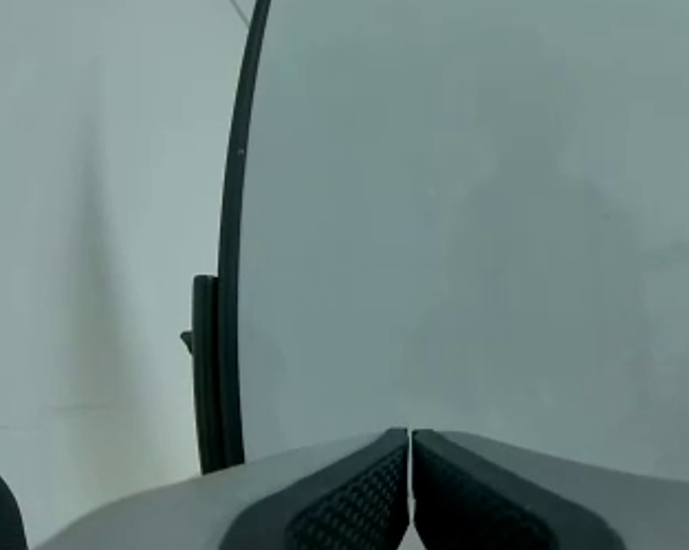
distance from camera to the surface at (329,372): 25.5 cm
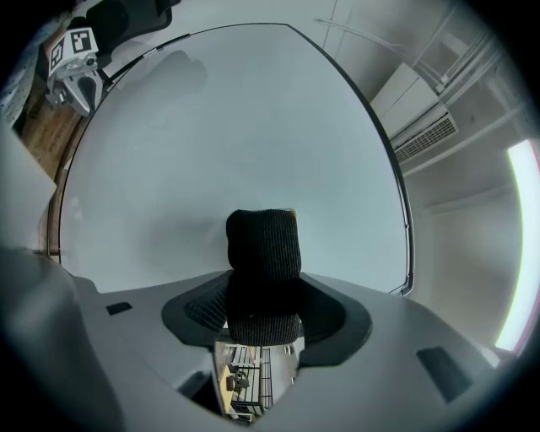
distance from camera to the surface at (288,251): 9.8 cm
